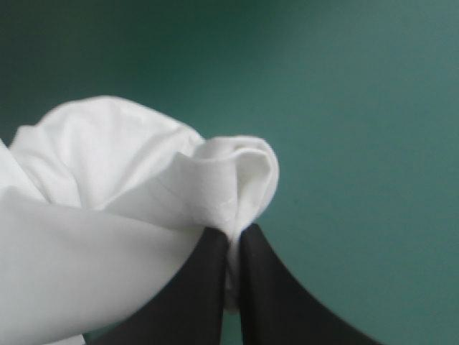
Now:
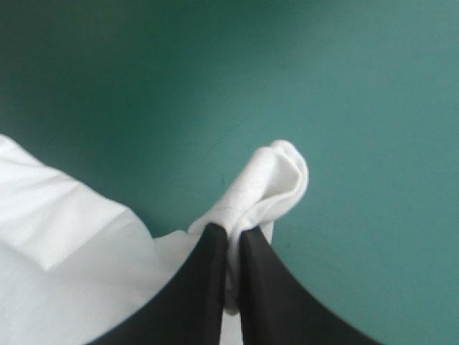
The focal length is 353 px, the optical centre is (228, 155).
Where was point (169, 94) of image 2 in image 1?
[173, 57]
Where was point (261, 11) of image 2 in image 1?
out of view
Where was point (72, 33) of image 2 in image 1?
out of view
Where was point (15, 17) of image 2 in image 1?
out of view
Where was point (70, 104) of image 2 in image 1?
[73, 64]
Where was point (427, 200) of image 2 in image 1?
[424, 153]
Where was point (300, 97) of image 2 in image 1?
[300, 61]
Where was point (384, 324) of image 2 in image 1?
[394, 268]
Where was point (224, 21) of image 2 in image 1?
out of view
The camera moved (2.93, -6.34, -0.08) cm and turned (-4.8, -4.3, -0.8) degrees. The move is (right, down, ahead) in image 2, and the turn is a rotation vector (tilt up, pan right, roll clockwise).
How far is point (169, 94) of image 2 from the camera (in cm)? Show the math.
Match in image 1: (173, 57)
Lens distortion: small
With the camera's turn undone = (173, 57) rotated by (4.8, 4.3, 0.8) degrees = (200, 25)
Disparity in y = 25 − 94 = -69 px
Pixels from centre = 25 − 155 = -130 px
Depth = (focal length × move down − pixels from centre × move ahead) ÷ disparity = (353 × (-6.34) − (-130) × (-0.08)) ÷ (-69) = (-2238.02 − 10.4) ÷ (-69) = -2248.42 ÷ (-69) = 32.6 cm
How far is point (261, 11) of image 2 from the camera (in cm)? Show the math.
Match in image 1: out of view, so can't triangulate
Depth by eye ≈ 34.8 cm
